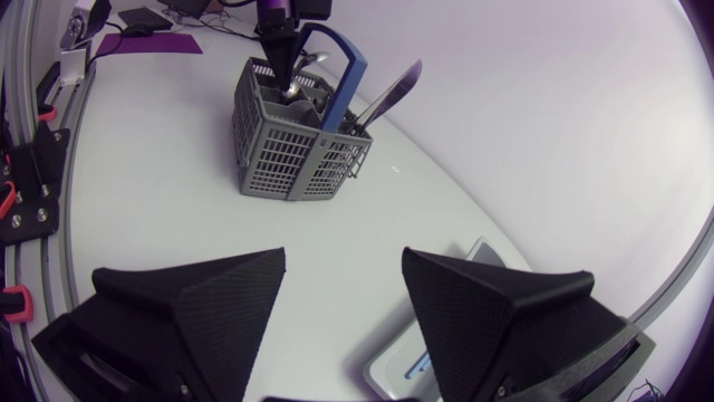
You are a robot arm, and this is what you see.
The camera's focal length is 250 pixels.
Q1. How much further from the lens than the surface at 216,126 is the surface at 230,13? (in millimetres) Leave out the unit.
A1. 917

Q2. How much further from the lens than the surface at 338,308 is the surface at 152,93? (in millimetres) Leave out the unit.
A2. 101

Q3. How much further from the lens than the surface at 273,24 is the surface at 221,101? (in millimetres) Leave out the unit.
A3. 186

